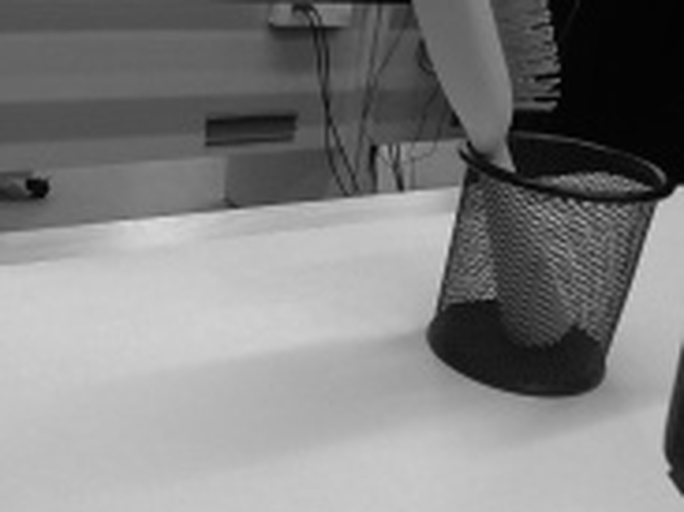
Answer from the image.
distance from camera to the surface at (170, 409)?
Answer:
Somewhere near 32.6 centimeters.
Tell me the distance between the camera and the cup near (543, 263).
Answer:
The depth is 35.9 centimeters.
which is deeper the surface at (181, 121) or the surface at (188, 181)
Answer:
I think the surface at (188, 181).
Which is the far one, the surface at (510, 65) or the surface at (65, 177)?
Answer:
The farther one is the surface at (65, 177).
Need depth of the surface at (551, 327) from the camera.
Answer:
The camera is 37.0 centimeters from the surface at (551, 327).
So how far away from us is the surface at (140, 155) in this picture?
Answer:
I'd say 159.2 centimeters.
